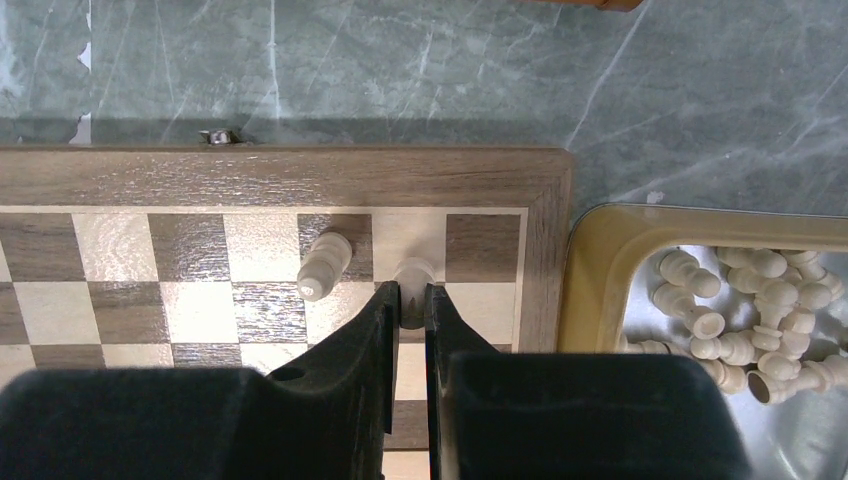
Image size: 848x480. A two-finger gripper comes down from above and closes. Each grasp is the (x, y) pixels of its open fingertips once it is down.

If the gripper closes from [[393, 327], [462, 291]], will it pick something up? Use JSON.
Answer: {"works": false, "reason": "misses"}

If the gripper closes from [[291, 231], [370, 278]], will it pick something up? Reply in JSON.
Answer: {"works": true}

